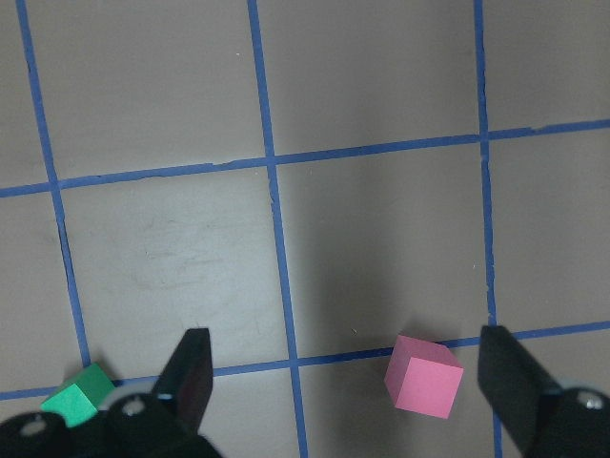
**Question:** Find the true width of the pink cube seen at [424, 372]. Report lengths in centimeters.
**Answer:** 8.0 cm.

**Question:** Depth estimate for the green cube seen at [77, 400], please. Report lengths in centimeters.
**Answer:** 47.3 cm.

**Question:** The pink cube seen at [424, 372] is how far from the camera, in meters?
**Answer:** 0.473 m.

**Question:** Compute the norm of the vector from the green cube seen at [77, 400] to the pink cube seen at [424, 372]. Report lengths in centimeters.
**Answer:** 37.0 cm.

